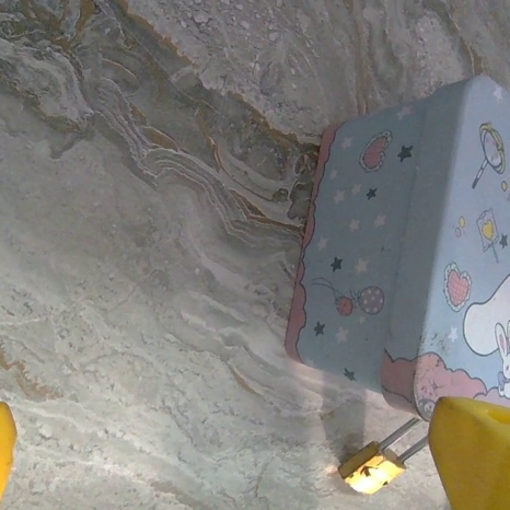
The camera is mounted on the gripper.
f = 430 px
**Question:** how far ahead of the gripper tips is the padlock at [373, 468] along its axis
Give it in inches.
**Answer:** The padlock at [373, 468] is 3.5 in ahead.

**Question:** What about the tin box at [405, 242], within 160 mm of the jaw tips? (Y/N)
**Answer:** Y

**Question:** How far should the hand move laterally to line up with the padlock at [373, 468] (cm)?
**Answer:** Probably 8.3 cm to the right.

